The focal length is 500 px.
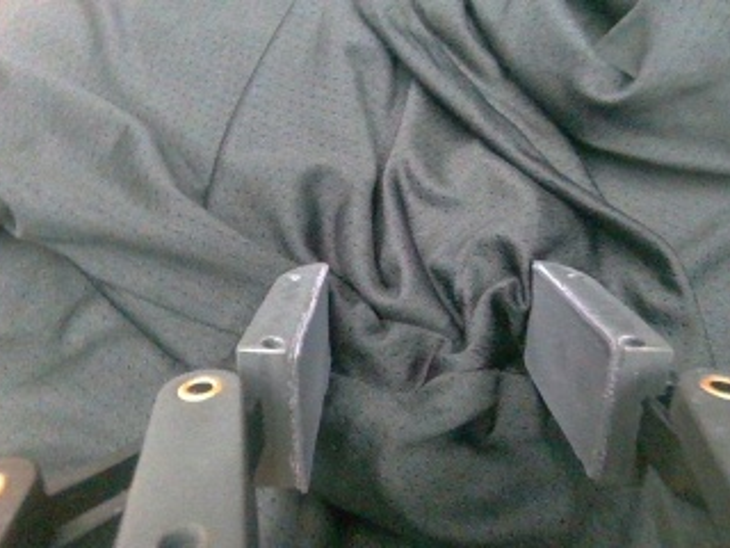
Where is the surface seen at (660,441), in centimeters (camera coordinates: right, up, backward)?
(3.9, -2.2, -6.5)

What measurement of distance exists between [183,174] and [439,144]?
59 mm

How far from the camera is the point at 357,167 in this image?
4.33 inches

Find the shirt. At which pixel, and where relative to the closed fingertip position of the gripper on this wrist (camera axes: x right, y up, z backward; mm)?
(430,206), offset (2, 22, 8)

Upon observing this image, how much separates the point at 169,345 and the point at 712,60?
0.13 meters

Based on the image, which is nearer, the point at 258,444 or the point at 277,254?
the point at 258,444

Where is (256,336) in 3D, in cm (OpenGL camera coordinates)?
(-1.6, -0.9, -7.3)

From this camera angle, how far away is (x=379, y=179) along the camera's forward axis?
112 mm

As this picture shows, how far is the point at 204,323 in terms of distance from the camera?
0.10m

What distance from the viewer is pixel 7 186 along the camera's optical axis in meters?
0.11

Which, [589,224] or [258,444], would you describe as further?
[589,224]

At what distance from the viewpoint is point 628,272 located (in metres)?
0.10

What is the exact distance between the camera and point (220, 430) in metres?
0.06

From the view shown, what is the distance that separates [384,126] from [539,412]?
73mm

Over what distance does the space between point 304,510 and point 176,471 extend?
0.04 metres

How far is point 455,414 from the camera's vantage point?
87mm

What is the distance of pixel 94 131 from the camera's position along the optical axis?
118 mm
